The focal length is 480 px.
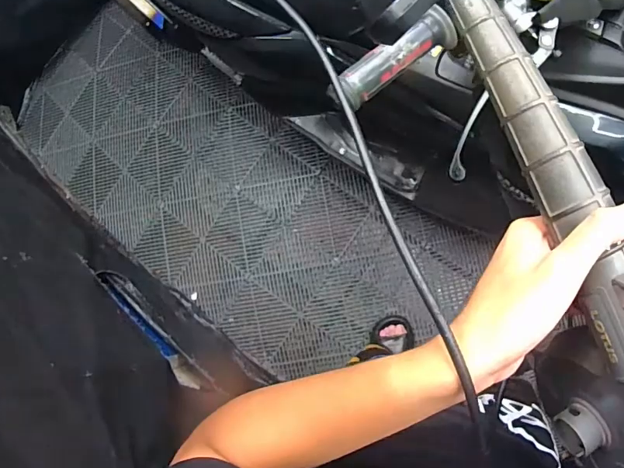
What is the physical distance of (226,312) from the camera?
1480mm

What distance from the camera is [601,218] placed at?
21.5 cm

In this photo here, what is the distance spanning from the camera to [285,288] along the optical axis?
1.467 metres

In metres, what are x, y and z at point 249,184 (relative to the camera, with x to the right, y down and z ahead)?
(-0.201, -0.152, 1.525)

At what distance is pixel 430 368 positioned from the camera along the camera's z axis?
0.859ft

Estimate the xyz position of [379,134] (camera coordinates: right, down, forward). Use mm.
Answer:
(176, -263, 1233)

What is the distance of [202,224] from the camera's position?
1.540 metres

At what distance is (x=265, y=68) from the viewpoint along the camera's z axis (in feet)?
3.331

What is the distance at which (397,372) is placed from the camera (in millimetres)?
271

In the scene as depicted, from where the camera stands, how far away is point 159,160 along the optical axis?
1589mm

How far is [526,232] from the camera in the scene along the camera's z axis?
0.265 m
